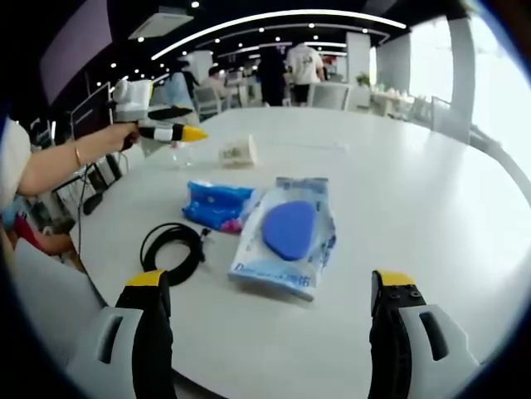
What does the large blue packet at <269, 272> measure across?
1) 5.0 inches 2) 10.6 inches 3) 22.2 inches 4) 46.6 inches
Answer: 1) 5.0 inches
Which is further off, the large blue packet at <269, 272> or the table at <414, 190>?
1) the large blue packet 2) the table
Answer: 2) the table
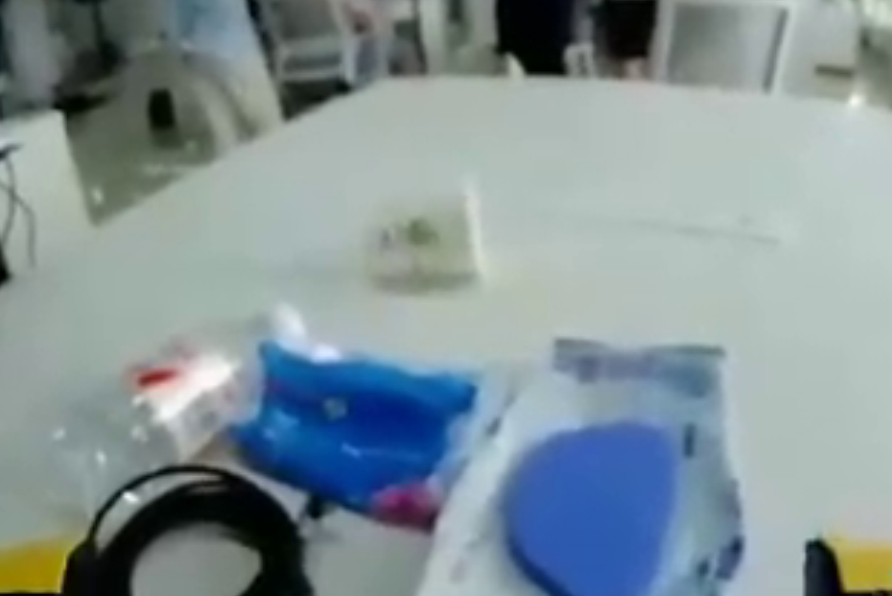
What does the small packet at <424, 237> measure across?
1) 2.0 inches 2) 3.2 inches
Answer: 2) 3.2 inches
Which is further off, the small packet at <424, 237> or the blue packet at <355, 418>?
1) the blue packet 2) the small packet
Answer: 2) the small packet
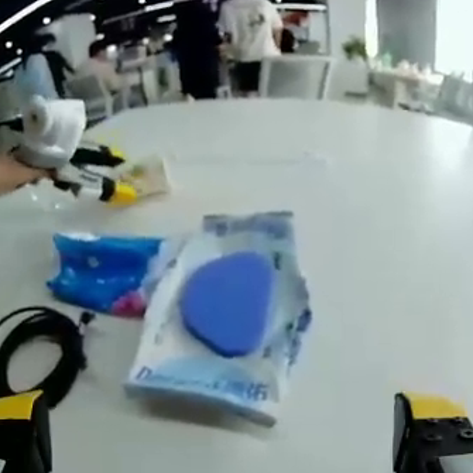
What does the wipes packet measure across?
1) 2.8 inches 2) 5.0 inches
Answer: 2) 5.0 inches
